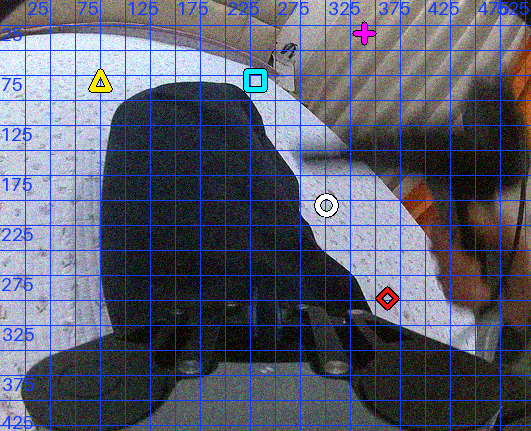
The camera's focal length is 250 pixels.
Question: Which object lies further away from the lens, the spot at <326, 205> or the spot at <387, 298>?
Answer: spot at <326, 205>

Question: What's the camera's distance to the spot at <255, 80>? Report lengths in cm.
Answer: 108.1

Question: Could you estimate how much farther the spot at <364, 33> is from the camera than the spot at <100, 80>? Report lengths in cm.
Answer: 94.1

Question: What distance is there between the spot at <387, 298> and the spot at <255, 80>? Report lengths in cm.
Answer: 117.3

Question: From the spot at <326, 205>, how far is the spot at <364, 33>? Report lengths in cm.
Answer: 182.4

